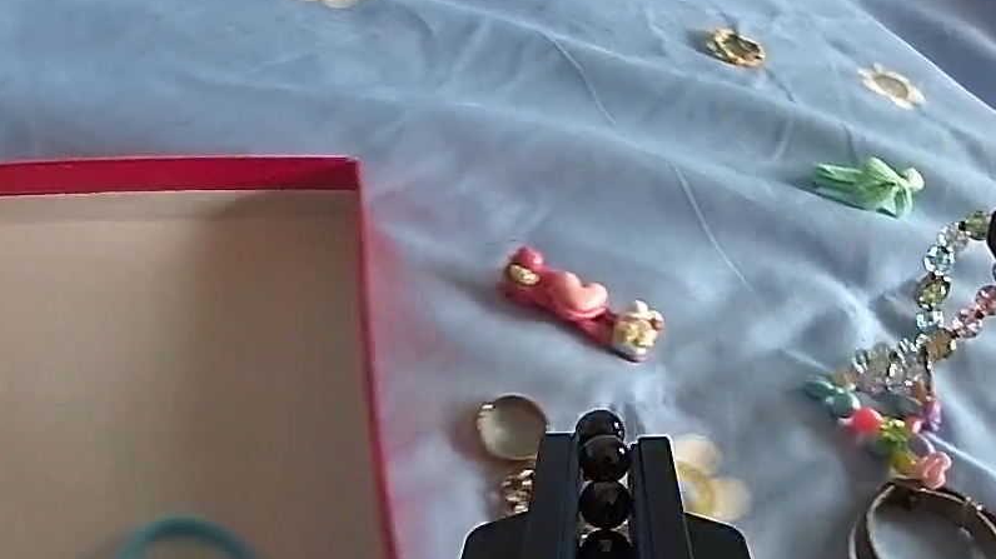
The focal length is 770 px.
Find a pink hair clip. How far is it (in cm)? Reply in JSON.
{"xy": [632, 329], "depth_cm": 27.0}
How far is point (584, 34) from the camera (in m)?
0.403
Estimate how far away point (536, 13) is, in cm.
40.3
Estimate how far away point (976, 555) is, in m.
0.231
